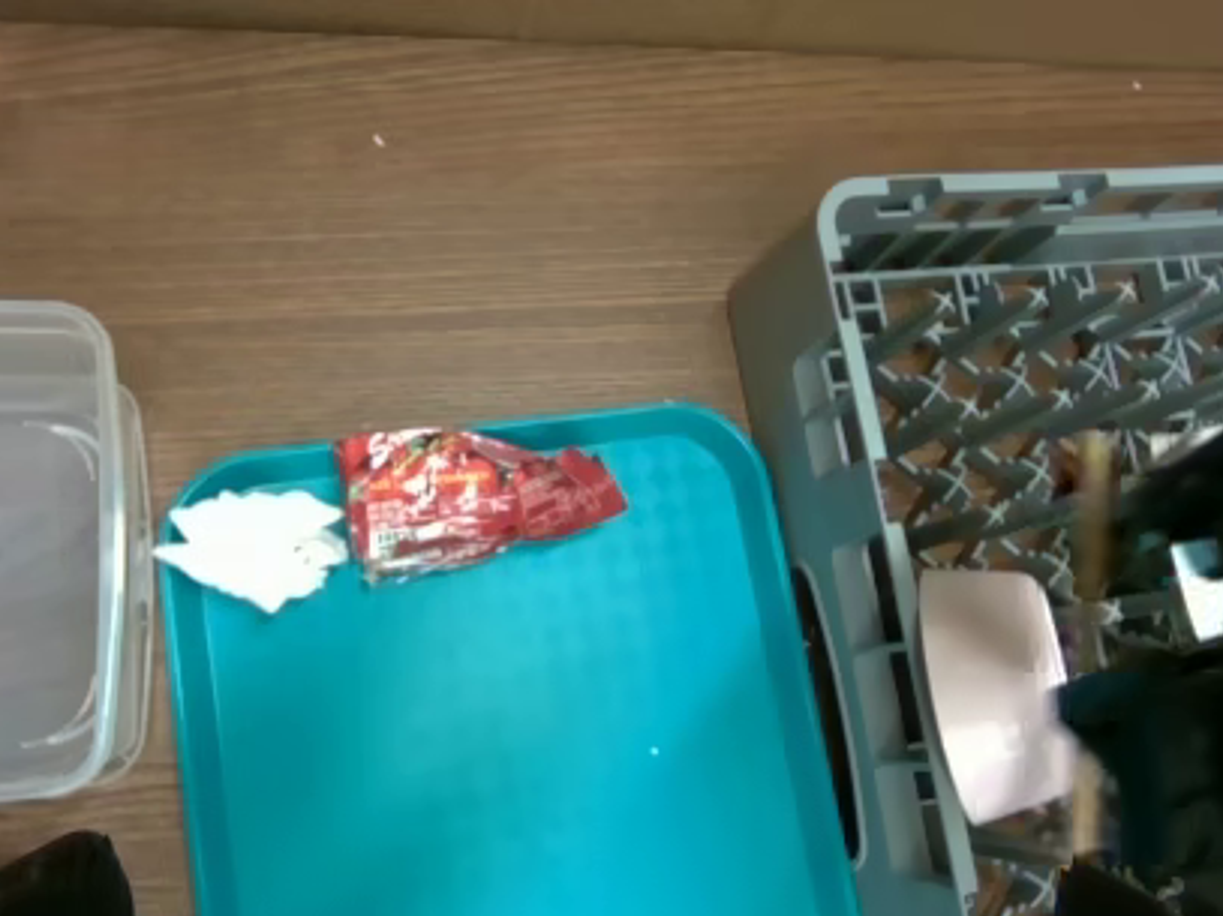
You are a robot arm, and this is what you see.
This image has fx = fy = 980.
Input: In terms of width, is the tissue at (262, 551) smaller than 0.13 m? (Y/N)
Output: Y
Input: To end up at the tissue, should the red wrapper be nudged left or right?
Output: left
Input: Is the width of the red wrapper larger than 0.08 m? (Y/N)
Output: N
